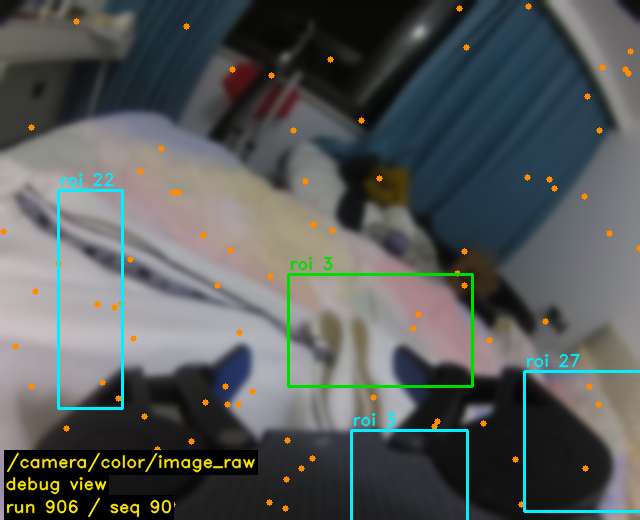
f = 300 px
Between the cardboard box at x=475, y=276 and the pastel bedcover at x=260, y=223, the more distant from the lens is the cardboard box.
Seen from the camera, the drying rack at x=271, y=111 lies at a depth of 1.208 m.
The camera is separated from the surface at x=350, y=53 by 1.429 m.
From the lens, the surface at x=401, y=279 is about 0.678 m away.
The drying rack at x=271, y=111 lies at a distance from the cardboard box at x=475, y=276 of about 1.539 m.
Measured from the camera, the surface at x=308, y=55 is 1.043 m away.
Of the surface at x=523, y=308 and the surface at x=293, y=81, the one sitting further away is the surface at x=523, y=308.
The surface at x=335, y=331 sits 0.320 m from the camera.
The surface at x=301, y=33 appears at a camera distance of 1.006 m.
